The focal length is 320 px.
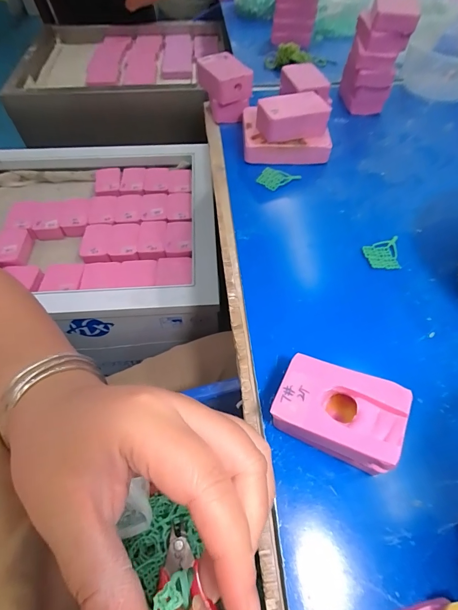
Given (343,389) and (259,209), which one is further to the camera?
(259,209)

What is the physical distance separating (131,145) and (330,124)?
1.412 ft

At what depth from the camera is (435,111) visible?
44.6 cm

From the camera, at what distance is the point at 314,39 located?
1.890ft

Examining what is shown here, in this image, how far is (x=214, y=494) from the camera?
0.348 feet

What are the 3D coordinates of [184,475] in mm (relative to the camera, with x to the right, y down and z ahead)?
(-15, 57, 108)

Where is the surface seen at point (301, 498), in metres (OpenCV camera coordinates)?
(0.043, 0.115, 0.190)

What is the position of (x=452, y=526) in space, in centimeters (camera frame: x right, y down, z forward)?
(12.7, 12.6, 18.3)

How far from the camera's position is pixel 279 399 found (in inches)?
7.73

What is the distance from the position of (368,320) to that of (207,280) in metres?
0.263

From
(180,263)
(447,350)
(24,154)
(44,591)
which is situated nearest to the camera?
(44,591)

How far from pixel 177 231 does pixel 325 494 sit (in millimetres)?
462

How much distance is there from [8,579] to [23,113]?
851mm

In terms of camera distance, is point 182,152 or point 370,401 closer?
point 370,401

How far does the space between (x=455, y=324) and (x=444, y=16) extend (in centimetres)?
51.2

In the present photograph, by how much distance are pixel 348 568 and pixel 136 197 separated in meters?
0.601

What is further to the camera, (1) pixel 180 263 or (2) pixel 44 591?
(1) pixel 180 263

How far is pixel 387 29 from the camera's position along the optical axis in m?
0.348

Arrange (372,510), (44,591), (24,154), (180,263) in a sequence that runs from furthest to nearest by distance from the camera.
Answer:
(24,154) → (180,263) → (372,510) → (44,591)

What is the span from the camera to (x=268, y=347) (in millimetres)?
244

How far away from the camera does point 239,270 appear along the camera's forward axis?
0.289 m

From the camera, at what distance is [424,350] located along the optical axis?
244 millimetres

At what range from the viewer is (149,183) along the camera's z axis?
62.2cm
